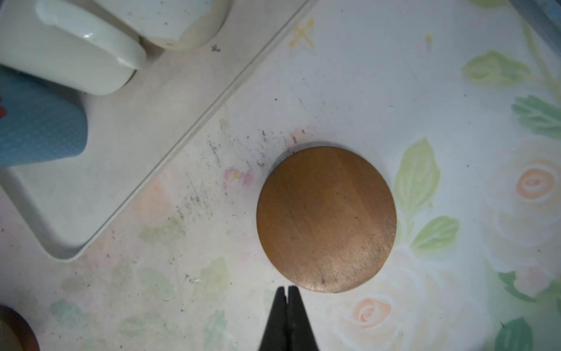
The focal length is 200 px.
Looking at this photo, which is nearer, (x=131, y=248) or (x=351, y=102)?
(x=351, y=102)

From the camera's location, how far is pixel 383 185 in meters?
0.151

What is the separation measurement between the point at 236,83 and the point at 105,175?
0.517ft

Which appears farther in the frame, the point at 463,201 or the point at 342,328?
the point at 342,328

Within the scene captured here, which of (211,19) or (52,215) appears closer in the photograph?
(211,19)

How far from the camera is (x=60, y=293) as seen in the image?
220 millimetres

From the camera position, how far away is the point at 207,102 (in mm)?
177

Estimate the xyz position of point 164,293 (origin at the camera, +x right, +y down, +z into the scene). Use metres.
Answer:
(-0.122, 0.103, 0.198)

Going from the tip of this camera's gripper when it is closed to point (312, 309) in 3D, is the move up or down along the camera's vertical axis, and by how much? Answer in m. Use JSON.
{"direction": "down", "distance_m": 0.054}

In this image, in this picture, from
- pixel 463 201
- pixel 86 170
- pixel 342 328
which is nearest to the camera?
pixel 463 201

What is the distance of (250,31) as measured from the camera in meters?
0.167

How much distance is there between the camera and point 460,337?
15.5 cm

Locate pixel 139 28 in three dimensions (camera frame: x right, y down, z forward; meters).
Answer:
(-0.101, -0.101, 0.137)

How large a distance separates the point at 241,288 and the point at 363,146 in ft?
0.527

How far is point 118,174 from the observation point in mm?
194

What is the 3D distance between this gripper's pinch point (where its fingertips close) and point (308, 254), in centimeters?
7.2

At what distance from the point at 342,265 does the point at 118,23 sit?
0.772 ft

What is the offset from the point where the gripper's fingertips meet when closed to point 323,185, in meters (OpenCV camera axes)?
(0.032, -0.049, 0.064)

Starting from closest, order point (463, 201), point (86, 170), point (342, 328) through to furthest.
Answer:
point (463, 201) < point (342, 328) < point (86, 170)

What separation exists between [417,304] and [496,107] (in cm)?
15.1

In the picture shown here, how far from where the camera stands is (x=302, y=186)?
0.161m

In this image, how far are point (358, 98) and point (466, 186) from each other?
0.334 feet

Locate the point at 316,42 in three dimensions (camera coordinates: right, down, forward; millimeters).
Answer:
(26, -108, 161)

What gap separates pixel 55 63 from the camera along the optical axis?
139 mm

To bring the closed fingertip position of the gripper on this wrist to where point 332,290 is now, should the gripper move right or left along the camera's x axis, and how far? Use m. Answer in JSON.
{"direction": "right", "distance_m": 0.040}

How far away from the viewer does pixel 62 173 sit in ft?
0.671

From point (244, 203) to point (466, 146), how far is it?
7.12 inches
